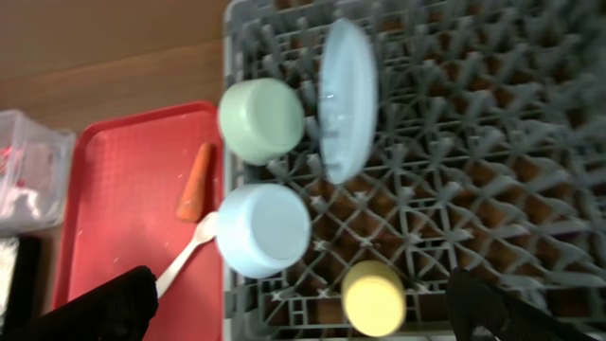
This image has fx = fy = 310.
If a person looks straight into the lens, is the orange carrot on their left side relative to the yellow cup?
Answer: No.
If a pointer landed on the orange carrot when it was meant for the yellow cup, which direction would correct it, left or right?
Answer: Right.
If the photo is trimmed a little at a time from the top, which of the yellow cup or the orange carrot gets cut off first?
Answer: The orange carrot.
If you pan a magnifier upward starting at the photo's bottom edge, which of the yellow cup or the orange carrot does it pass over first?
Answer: The yellow cup.
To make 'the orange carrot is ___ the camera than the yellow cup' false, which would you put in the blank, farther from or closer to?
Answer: Closer to.
